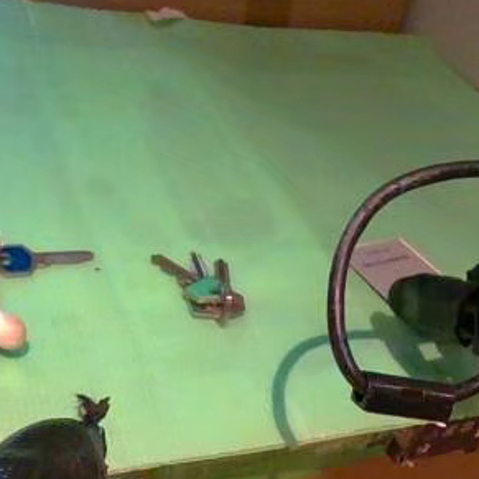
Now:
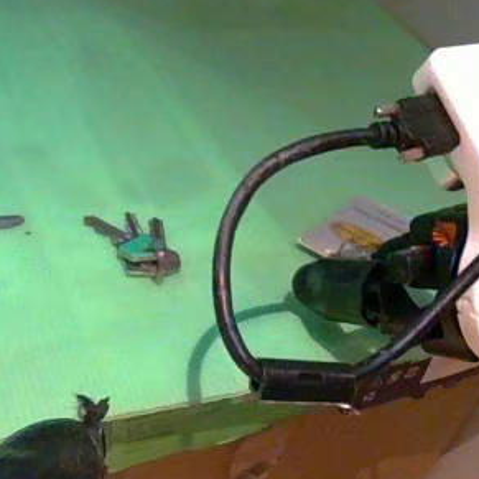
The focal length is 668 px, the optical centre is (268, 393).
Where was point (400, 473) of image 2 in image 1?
out of view
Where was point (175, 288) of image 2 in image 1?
[239, 332]
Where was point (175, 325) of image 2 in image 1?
[239, 368]
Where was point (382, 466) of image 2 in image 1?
out of view
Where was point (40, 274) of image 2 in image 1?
[108, 311]
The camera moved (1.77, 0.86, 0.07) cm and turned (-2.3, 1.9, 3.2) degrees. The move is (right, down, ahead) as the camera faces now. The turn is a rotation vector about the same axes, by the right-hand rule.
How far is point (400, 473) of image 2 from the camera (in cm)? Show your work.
Same point in image 1: out of view, so can't triangulate
Estimated depth ≈ 68.7 cm
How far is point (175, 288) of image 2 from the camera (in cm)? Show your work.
Same point in image 1: (239, 332)
Lens distortion: small
Without the rotation = (239, 332) rotated by (2.3, -1.9, -3.2) degrees = (212, 307)
Shift in x = 212 − 175 = 37 px
Pixels from centre = 212 − 268 = -56 px
Depth = (focal length × move right − pixels from centre × move ahead) / shift = (668 × 1.77 − (-56) × 0.07) / 37 = (1182.36 − (-3.92)) / 37 = 1186.28 / 37 = 32.1 cm
